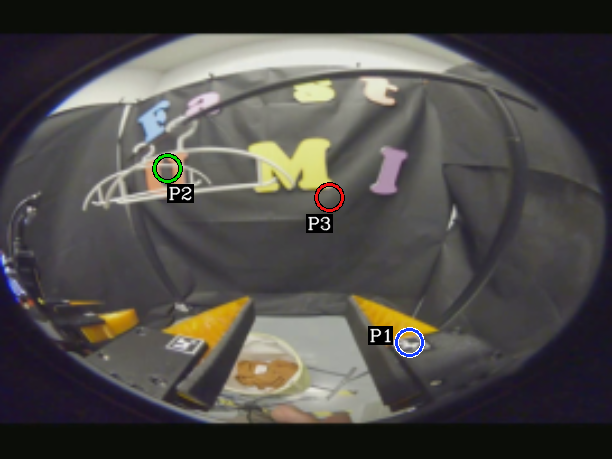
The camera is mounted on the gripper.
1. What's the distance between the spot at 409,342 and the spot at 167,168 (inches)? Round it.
~39 inches
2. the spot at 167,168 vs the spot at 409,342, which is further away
the spot at 167,168
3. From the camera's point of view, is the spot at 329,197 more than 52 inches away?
no
